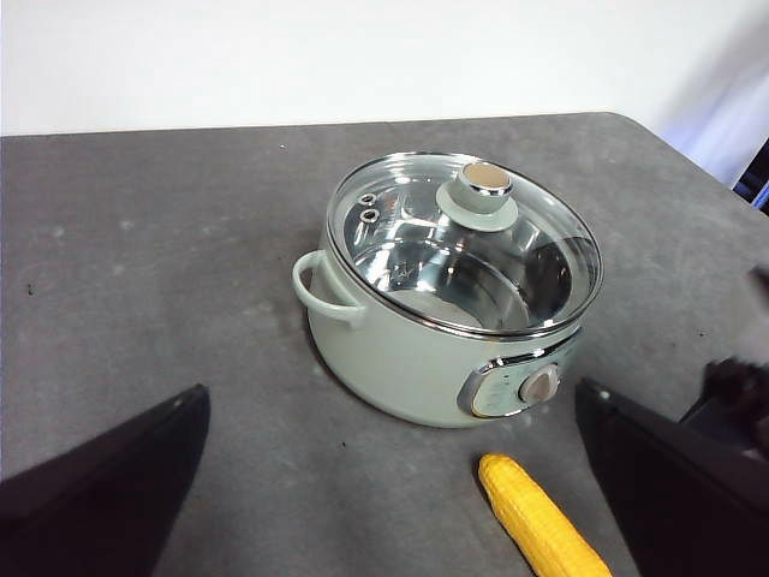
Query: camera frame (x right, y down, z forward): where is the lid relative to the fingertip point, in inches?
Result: (2.0, -3.2, 11.7)
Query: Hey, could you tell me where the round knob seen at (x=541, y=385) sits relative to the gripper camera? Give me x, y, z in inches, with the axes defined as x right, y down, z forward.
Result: (4.6, 3.0, 16.9)
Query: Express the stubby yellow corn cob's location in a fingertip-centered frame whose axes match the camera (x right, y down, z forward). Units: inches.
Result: (4.5, 6.2, 9.9)
